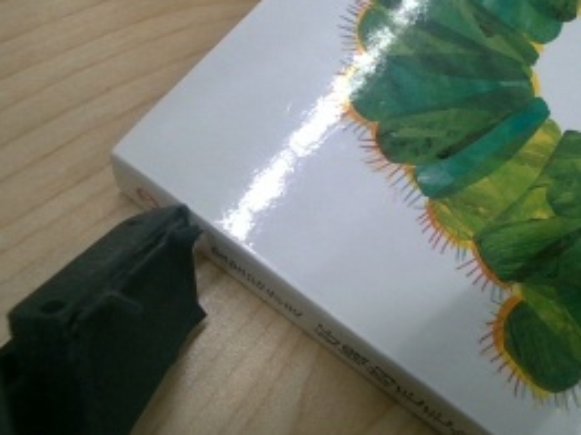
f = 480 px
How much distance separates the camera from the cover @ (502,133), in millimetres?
It's about 96mm away.
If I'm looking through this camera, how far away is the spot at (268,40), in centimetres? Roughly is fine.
Its depth is about 11cm.
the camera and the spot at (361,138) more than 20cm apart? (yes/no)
No.
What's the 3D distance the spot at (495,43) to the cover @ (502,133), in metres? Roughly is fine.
The distance is about 0.02m.
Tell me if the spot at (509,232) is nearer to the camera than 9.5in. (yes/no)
Yes.
